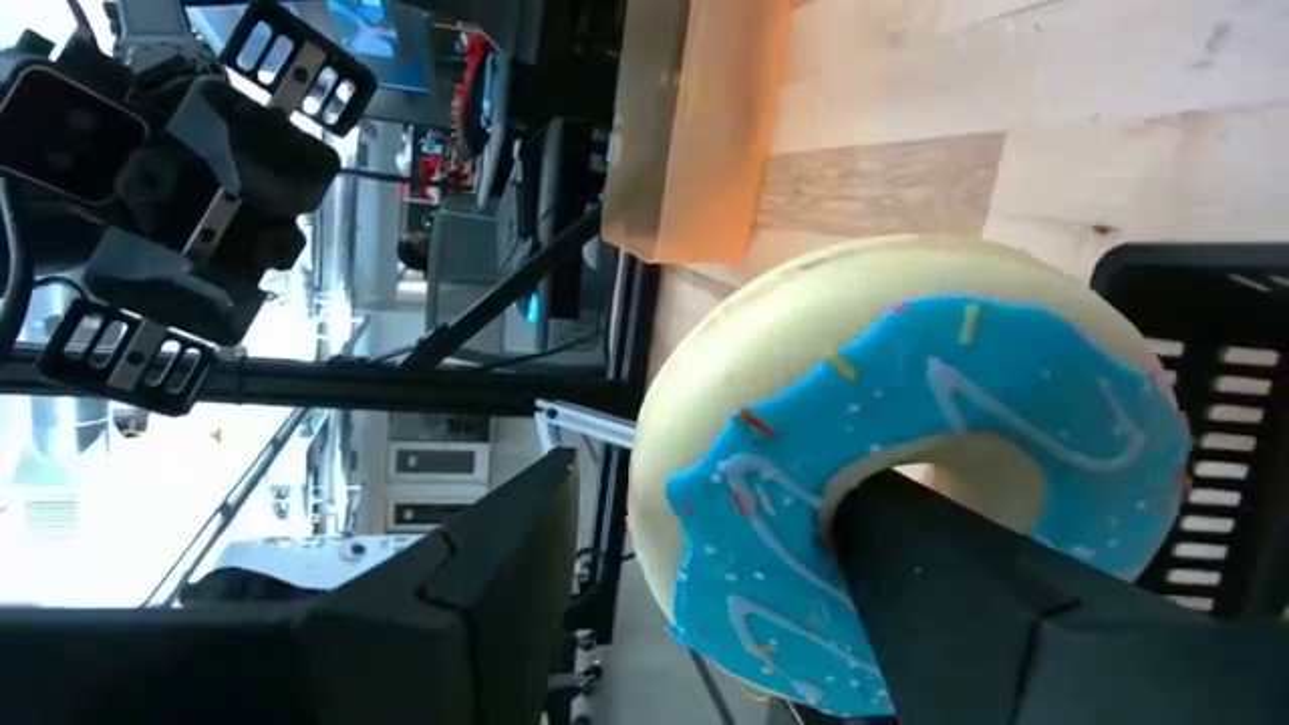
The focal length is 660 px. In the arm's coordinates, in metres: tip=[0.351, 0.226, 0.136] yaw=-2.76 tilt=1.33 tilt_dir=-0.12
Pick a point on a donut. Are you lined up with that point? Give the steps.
Donut: pixel (917, 484)
Spot straight below the gripper: right of the picture
Error right in the picture: about 0.027 m (measured in the arm's xy plane; from this camera angle, the point appears left of the landing spot)
Error up in the picture: about -0.001 m
Picture right, in the arm's axes = (cos(yaw), sin(yaw)) = (cos(-2.76), sin(-2.76)) = (-0.928, -0.372)
Picture up, in the arm's axes = (-sin(yaw), cos(yaw)) = (0.372, -0.928)
Move = error right * picture right + error up * picture up = 0.027 * (-0.928, -0.372) + (-0.001) * (0.372, -0.928) = (-0.025, -0.009) m
New position = tip + move = (0.351, 0.226) + (-0.025, -0.009) = (0.326, 0.217) m
Distance to move = sqrt((-0.025)^2 + (-0.009)^2) = 0.027 m
Lined up (within 0.02 m)? 0.027 >= 0.02, so no
